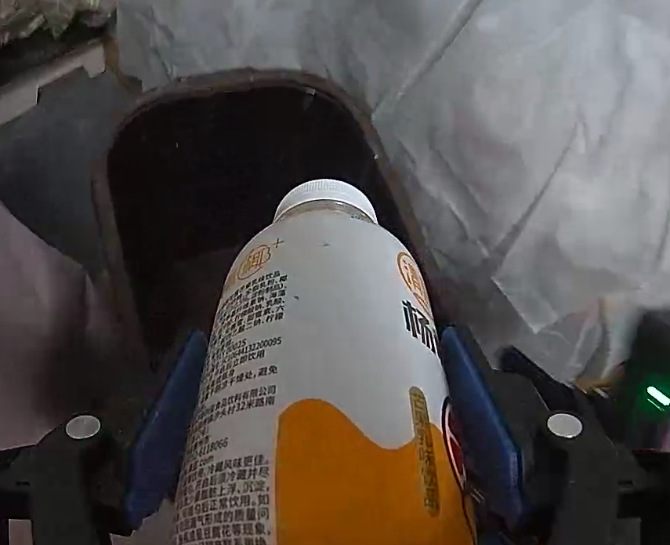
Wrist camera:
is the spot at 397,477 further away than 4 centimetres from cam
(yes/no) Yes.
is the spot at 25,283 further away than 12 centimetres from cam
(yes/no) Yes.
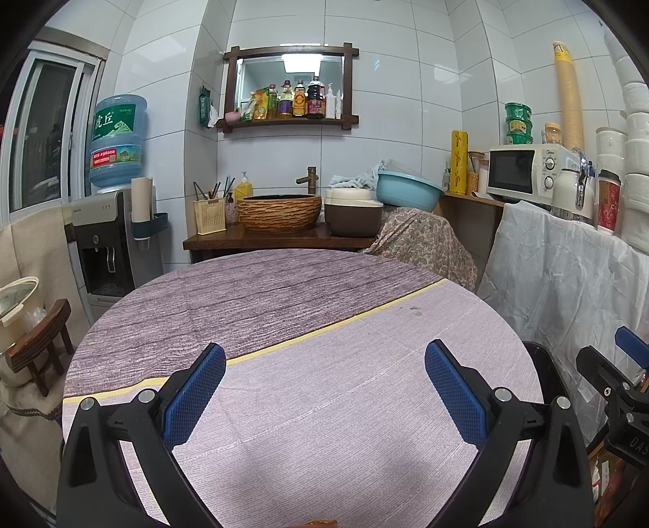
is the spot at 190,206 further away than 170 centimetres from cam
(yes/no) No.
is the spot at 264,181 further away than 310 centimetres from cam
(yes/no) No.
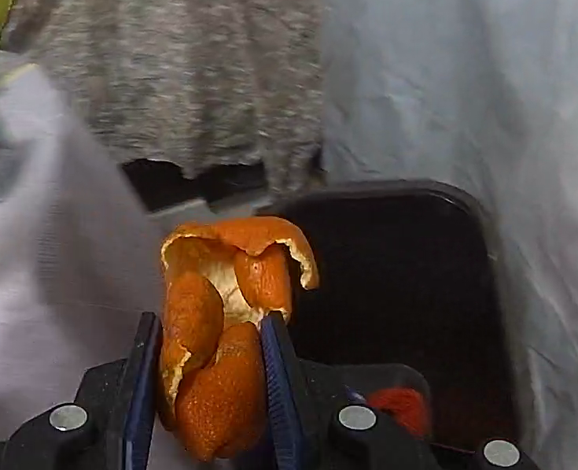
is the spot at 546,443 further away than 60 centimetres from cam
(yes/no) No.
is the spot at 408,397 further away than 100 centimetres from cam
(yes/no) No.
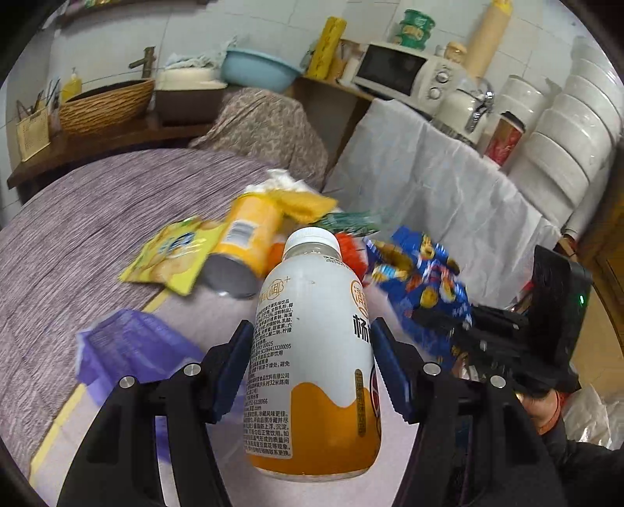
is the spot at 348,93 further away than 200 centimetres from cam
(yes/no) No.
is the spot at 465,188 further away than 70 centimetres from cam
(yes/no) No.
